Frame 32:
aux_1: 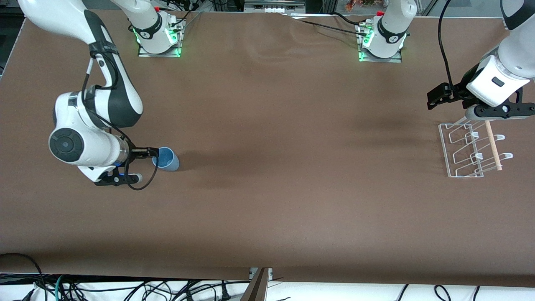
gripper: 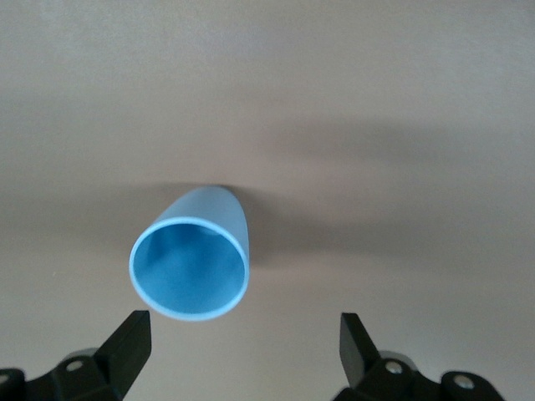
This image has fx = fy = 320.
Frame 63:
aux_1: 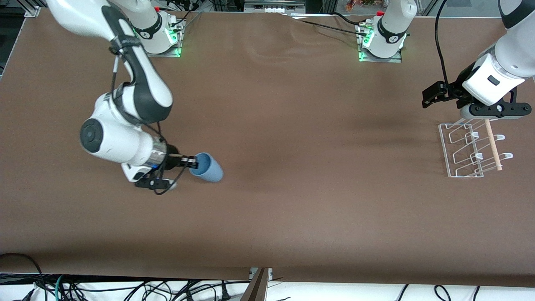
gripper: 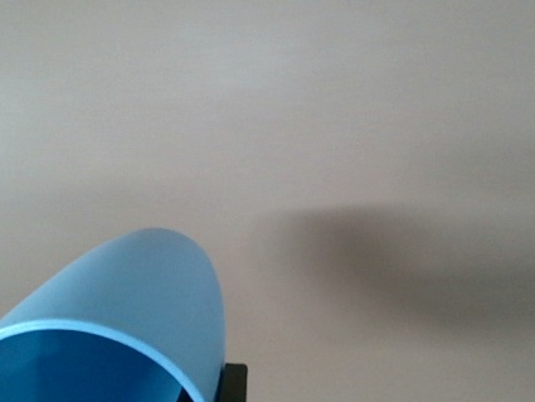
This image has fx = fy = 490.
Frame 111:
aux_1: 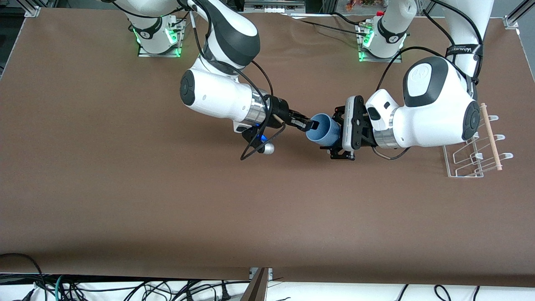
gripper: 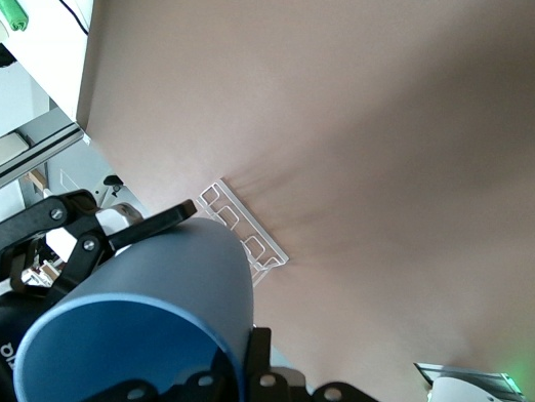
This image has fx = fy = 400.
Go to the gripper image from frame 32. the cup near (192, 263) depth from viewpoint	28.2 centimeters
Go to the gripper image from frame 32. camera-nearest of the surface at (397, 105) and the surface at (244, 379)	the surface at (397, 105)
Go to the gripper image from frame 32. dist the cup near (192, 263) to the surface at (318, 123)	16.5 centimeters
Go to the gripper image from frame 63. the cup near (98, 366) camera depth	19.4 centimeters
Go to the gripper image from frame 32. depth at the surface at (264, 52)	26.0 centimeters
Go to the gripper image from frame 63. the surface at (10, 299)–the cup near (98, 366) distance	31.9 centimeters
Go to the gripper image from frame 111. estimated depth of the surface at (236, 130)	71.8 centimeters
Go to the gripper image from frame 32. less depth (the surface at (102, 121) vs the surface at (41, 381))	the surface at (41, 381)
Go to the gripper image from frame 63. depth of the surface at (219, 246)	36.8 centimeters
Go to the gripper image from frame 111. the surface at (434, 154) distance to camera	48.6 centimeters
